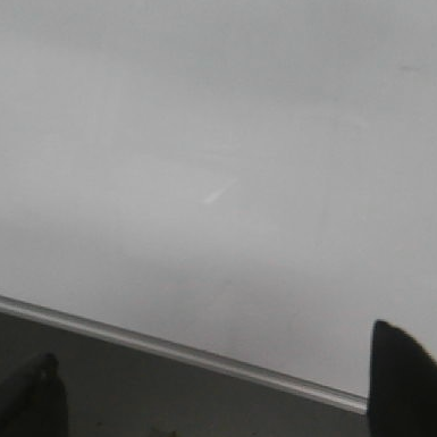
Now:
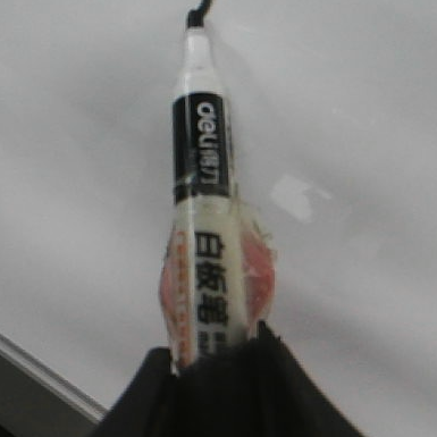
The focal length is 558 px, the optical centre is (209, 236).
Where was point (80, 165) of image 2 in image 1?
out of view
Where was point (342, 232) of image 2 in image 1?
[96, 88]
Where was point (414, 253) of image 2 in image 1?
[131, 84]
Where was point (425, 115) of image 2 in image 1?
[94, 6]
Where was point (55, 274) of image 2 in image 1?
out of view
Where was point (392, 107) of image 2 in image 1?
[80, 7]
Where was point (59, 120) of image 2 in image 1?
out of view
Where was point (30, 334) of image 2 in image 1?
out of view
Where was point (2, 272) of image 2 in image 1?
out of view
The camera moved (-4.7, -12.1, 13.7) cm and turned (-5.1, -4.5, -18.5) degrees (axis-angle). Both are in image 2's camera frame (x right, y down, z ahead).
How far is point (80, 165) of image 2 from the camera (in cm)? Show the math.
Match in image 1: out of view, so can't triangulate
Estimated depth ~ 21.4 cm
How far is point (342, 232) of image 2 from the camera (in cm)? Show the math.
Match in image 1: (96, 88)
Lens distortion: small
Corrected for the turn = (96, 88) rotated by (5.1, 4.5, 18.5) degrees = (199, 14)
Parallax in y = 14 - 232 = -218 px
Pixels from centre = 14 - 236 = -222 px
Depth = (focal length * move down - pixels from centre * move ahead) / parallax = (558 * (-12.1) - (-222) * 13.7) / (-218) = (-6751.8 - (-3041.4)) / (-218) = -3710.4 / (-218) = 17.0 cm
